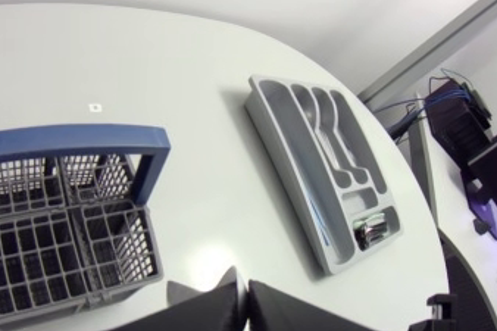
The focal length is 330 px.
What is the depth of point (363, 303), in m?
0.546
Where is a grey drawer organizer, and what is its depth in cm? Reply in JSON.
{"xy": [344, 189], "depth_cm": 59.7}
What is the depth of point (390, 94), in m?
0.871
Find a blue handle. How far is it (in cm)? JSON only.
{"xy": [28, 139], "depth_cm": 14.2}
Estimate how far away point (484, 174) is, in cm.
101.8
